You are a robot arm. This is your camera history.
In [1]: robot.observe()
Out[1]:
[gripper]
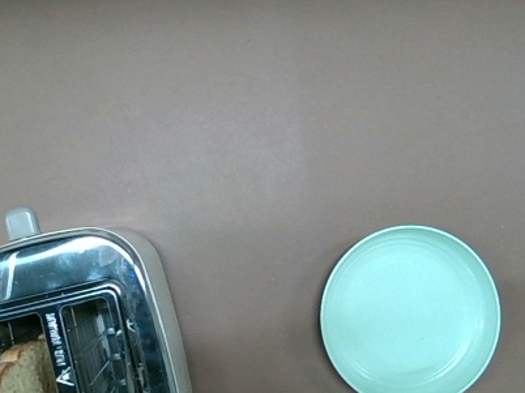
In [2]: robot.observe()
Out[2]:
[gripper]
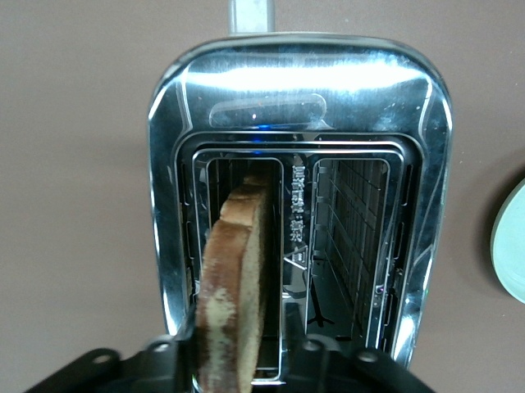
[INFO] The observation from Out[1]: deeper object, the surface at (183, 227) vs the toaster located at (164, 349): surface at (183, 227)
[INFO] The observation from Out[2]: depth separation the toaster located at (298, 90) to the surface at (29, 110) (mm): 182
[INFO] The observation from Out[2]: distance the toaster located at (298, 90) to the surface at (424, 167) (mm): 71
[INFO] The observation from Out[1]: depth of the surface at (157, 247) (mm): 553
